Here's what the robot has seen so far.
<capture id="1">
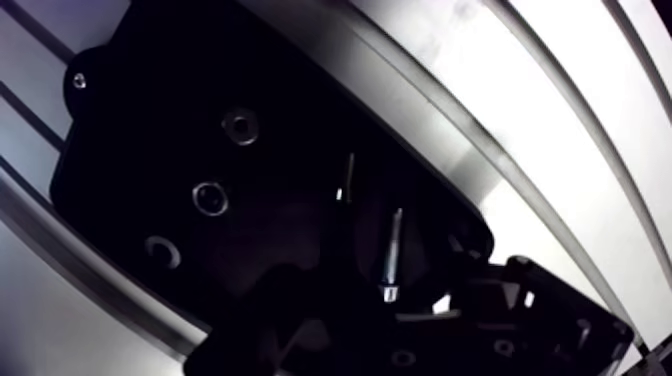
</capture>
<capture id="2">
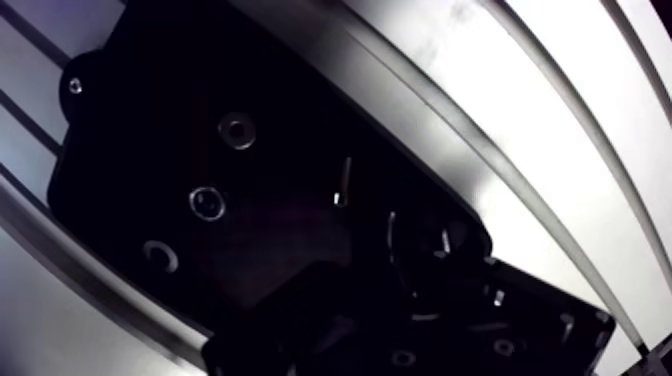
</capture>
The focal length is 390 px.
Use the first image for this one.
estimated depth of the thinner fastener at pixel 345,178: 170 millimeters
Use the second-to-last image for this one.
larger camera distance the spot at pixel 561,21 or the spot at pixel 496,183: The spot at pixel 496,183
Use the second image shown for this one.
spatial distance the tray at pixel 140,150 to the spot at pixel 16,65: 105 millimeters
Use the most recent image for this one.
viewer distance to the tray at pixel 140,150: 171 millimeters
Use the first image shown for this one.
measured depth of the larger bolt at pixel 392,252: 182 millimeters
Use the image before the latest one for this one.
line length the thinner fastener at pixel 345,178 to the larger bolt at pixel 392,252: 44 millimeters
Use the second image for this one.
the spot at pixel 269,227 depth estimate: 186 millimeters
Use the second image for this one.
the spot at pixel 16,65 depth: 162 millimeters
